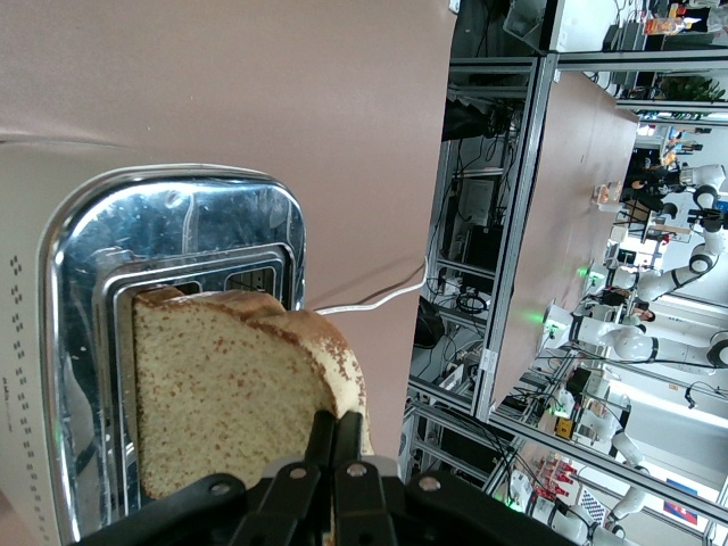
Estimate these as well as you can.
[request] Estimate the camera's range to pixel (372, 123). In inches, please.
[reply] 23.8 in
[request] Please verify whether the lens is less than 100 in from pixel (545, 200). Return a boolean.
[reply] true
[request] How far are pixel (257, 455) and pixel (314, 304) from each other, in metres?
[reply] 0.420 m
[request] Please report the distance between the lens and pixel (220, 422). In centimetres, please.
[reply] 18.7 cm
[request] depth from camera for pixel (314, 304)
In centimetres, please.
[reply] 59.7 cm
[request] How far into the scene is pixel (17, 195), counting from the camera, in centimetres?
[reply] 19.2 cm
